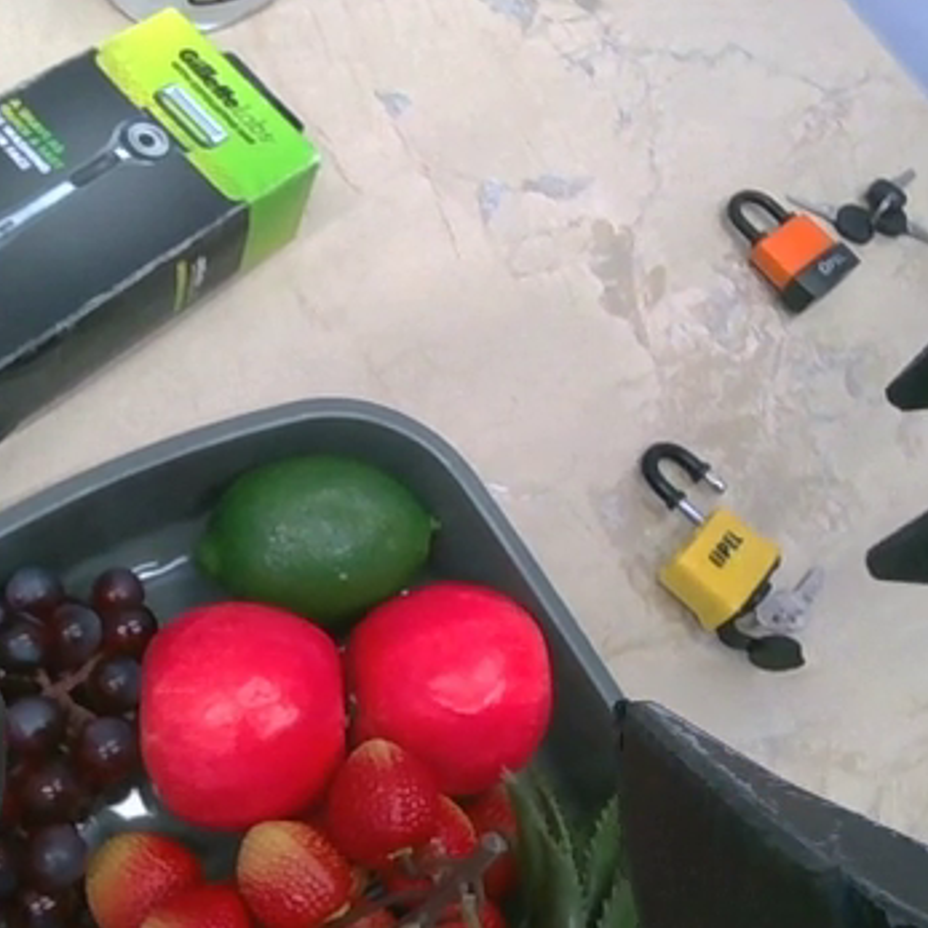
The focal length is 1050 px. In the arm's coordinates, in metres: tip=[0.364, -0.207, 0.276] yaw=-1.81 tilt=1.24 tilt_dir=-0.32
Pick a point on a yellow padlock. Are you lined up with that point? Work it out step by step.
Yellow padlock: pixel (723, 570)
Where the gripper would land if lowered vertically: (182, 862)
Gap right in the image ~ 0.228 m
Gap up in the image ~ 0.128 m
Image right, in the arm's axes = (cos(yaw), sin(yaw)) = (cos(-1.81), sin(-1.81)) = (-0.237, -0.972)
Image up, in the arm's axes = (-sin(yaw), cos(yaw)) = (0.972, -0.237)
Move = gap right * image right + gap up * image up = 0.228 * (-0.237, -0.972) + 0.128 * (0.972, -0.237) = (0.070, -0.252) m
Target = tip + move = (0.364, -0.207) + (0.070, -0.252) = (0.434, -0.459) m
Distance to move = sqrt(0.070**2 + (-0.252)**2) = 0.262 m
Lined up (within 0.02 m)? 0.262 >= 0.02, so no
